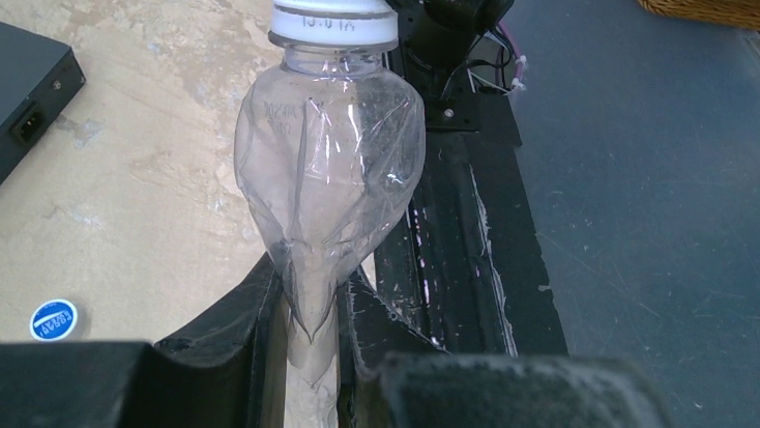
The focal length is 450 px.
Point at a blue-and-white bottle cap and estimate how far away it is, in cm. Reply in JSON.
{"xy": [56, 316], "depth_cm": 29.7}
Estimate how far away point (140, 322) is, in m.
0.318
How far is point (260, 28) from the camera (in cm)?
48.2
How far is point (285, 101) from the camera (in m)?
0.108
